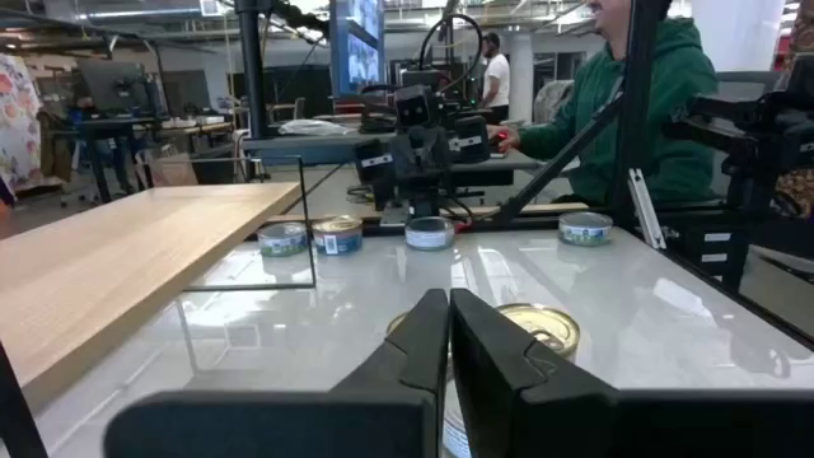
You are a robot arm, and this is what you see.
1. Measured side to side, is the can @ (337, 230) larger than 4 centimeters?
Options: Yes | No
Yes
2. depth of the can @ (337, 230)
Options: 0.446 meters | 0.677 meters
0.677 meters
